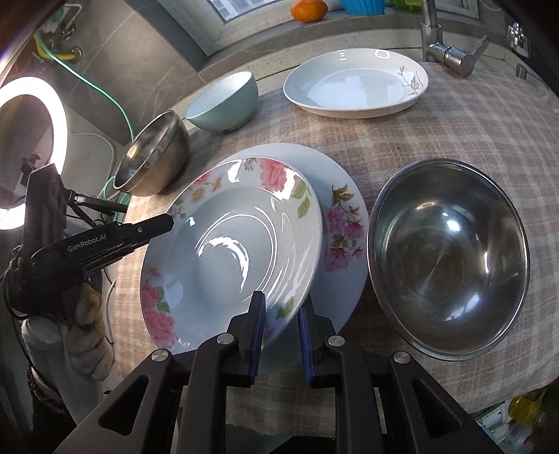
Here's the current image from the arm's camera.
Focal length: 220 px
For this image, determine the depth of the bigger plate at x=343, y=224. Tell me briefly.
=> Relative to the camera, the bigger plate at x=343, y=224 sits at a depth of 0.145 m.
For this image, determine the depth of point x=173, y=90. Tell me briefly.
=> Relative to the camera, point x=173, y=90 sits at a depth of 0.376 m.
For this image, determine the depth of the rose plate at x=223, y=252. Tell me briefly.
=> Relative to the camera, the rose plate at x=223, y=252 sits at a depth of 0.188 m.
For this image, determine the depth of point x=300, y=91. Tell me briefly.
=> Relative to the camera, point x=300, y=91 sits at a depth of 0.227 m.
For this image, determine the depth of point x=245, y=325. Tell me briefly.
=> Relative to the camera, point x=245, y=325 sits at a depth of 0.089 m.
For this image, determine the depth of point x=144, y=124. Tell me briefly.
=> Relative to the camera, point x=144, y=124 sits at a depth of 0.451 m.
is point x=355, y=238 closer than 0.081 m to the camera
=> Nope.
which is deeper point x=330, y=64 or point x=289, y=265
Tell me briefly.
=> Between point x=289, y=265 and point x=330, y=64, the one that lies farther from the camera is point x=330, y=64.
